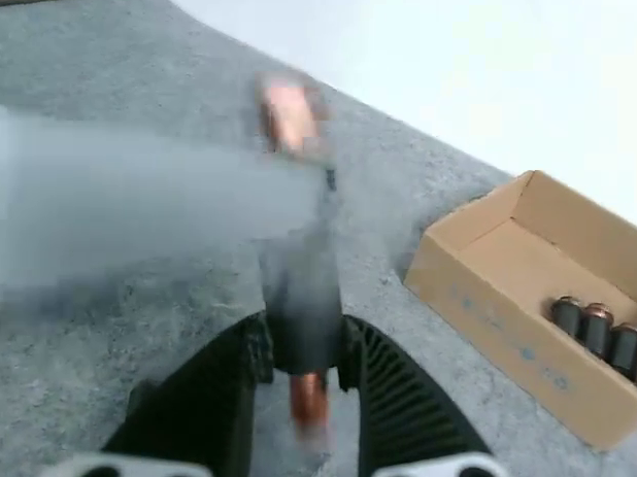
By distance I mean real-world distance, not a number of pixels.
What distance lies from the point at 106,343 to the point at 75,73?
1.120 ft

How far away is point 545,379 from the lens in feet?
0.842

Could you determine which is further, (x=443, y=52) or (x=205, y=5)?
(x=205, y=5)

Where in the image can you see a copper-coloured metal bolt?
(290,112)

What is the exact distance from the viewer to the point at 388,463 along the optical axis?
0.261ft

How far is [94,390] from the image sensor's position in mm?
235

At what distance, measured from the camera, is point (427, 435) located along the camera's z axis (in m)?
0.084

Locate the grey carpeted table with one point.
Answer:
(114, 350)

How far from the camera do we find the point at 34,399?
22.7cm

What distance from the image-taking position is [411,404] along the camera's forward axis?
3.66 inches

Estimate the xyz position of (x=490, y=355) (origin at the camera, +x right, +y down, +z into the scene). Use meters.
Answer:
(0.105, 0.072, 0.282)

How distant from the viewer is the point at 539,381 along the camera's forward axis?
0.260m

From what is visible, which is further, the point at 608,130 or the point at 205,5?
the point at 205,5

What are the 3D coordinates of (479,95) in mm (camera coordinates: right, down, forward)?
(156, -138, 445)

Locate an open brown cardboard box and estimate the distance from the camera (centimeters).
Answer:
(484, 298), 26.9 centimeters

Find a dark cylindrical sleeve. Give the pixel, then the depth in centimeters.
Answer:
[302,311], 11.6 centimeters

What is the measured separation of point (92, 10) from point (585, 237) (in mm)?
639

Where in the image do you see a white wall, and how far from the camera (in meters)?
(484, 62), 0.428 meters

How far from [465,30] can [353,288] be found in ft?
0.912

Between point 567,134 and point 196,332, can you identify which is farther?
point 567,134

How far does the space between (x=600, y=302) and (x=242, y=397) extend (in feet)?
1.078

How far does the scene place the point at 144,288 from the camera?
28.6 cm
